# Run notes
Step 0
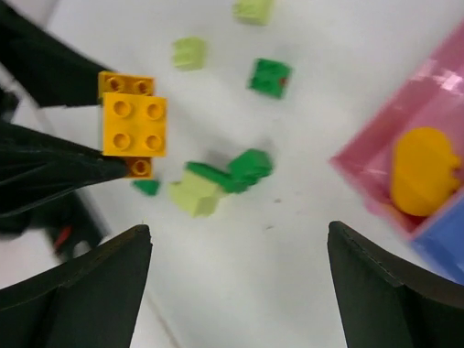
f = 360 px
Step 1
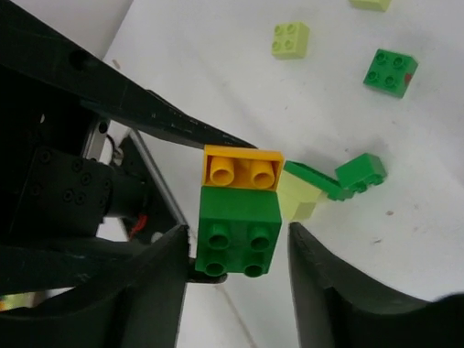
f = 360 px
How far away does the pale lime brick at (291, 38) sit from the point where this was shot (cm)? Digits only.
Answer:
36.3
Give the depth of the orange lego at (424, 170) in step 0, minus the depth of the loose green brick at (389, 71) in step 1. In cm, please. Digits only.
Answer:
-4.8
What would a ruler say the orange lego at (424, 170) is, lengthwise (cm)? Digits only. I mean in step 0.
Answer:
6.3
